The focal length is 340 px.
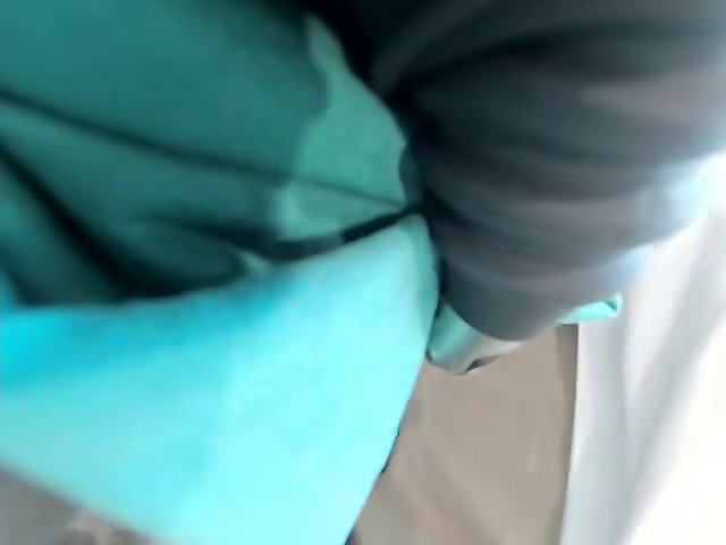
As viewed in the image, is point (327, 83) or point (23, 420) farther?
point (327, 83)

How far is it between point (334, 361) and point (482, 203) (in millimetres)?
47

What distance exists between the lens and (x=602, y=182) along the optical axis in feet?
0.216

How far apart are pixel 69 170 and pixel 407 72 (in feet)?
0.209

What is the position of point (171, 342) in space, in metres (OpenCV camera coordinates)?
(-0.033, 0.010, 0.057)

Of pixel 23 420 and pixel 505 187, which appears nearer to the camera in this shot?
pixel 23 420

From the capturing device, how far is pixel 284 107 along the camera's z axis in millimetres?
70

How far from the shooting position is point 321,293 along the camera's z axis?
7.1 centimetres

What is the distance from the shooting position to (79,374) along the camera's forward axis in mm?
49

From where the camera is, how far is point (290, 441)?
73 mm

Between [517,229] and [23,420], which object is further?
[517,229]

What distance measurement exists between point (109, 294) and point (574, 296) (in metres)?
0.101

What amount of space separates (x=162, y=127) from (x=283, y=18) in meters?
0.030

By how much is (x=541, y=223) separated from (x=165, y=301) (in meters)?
0.076

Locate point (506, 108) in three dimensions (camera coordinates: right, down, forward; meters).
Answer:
(0.024, -0.031, 0.060)

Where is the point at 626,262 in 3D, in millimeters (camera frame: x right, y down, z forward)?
(59, -5, 80)

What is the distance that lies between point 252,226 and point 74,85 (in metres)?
0.036

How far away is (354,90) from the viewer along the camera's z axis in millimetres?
74

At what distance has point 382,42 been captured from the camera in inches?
2.40

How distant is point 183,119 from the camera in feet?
0.212

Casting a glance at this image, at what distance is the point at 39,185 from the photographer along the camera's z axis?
61 mm
